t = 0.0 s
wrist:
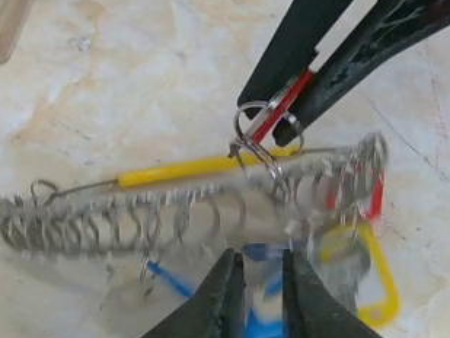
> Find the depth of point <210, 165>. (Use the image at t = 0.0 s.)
about 25.4 cm
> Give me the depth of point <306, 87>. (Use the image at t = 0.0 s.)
about 12.5 cm
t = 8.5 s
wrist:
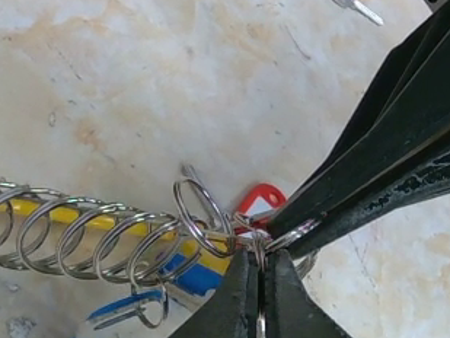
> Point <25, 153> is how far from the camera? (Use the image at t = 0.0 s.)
about 25.8 cm
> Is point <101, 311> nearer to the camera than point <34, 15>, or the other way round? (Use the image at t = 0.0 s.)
point <101, 311>
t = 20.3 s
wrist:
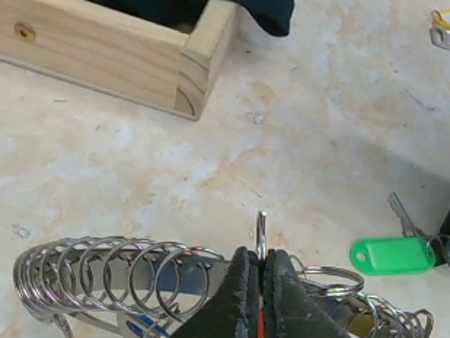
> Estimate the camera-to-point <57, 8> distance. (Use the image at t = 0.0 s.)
about 31.1 cm
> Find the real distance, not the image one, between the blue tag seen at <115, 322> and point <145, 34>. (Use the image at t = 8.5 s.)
about 14.5 cm
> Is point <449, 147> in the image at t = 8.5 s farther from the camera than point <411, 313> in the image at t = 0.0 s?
no
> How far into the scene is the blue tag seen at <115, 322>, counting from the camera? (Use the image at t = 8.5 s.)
about 20.2 cm
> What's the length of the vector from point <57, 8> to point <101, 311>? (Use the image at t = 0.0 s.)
about 17.3 cm
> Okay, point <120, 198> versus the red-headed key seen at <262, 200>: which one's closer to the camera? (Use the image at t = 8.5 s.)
point <120, 198>
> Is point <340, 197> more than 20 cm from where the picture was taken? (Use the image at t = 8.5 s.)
no
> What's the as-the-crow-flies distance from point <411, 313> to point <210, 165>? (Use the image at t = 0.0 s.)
about 10.6 cm
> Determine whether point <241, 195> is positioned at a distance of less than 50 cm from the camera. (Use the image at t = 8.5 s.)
yes
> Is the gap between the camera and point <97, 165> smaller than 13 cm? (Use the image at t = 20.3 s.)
no
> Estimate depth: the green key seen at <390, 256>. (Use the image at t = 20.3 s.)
about 30.3 cm
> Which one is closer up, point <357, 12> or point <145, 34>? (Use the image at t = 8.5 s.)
point <145, 34>
